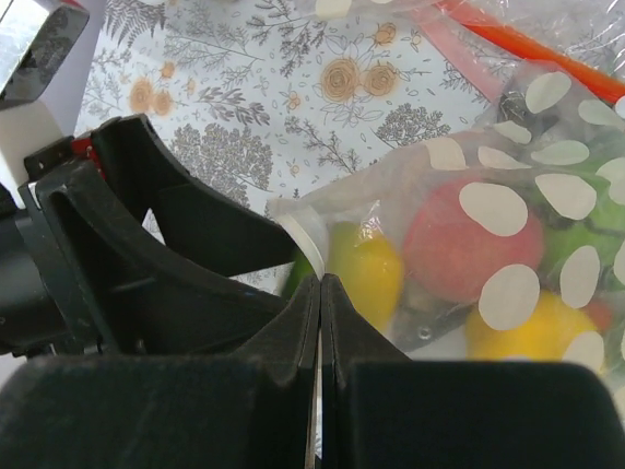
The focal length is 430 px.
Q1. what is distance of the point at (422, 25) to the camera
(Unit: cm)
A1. approximately 34.1cm

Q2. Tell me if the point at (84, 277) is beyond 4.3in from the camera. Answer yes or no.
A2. yes

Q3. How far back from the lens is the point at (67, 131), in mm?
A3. approximately 630mm

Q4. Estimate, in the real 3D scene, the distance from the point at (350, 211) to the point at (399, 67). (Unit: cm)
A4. approximately 23.1cm

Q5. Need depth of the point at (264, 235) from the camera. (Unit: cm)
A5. approximately 24.6cm

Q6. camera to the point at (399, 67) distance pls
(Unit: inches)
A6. approximately 14.2in

